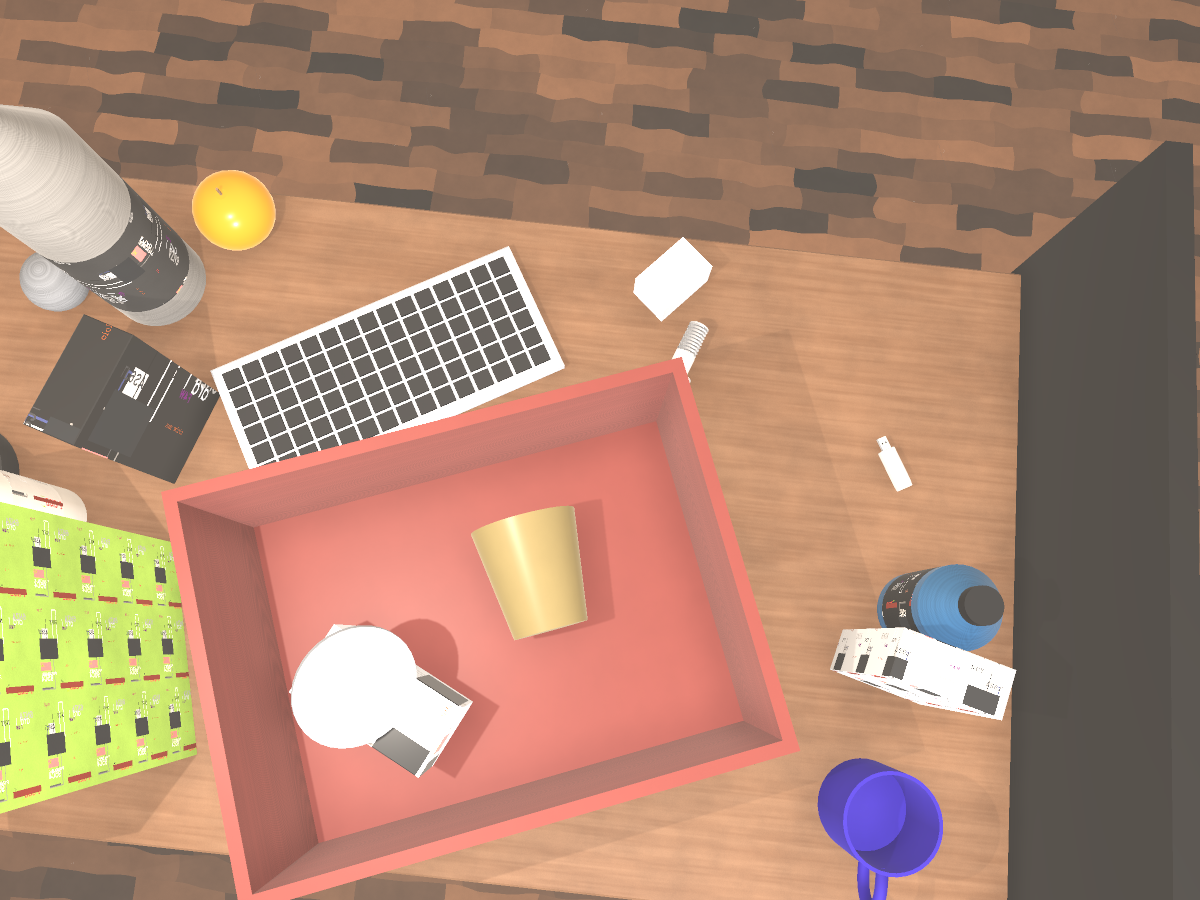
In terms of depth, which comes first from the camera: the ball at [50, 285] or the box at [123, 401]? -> the box
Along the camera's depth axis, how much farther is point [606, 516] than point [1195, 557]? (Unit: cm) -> 23.1 centimeters
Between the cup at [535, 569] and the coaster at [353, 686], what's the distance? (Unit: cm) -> 16.7 centimeters
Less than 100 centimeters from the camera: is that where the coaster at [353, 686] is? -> yes
